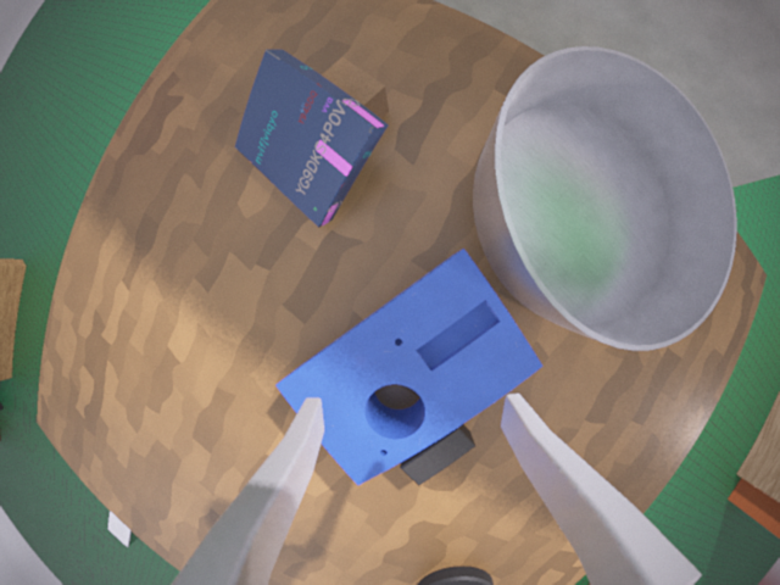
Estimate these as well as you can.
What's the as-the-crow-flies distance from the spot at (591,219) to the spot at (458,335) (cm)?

15.9 cm

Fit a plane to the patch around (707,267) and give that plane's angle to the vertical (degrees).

1 deg

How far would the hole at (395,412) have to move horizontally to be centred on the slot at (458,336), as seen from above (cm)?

6.6 cm

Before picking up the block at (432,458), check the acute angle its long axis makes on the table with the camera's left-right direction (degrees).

41 deg

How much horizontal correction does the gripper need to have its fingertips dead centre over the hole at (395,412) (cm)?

4.1 cm

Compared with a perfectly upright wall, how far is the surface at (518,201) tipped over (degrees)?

90 deg

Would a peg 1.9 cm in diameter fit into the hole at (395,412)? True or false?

True

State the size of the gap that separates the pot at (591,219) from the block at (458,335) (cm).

1.6 cm

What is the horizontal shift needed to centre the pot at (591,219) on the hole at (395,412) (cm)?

22.2 cm

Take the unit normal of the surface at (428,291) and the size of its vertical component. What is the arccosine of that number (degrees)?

0 deg

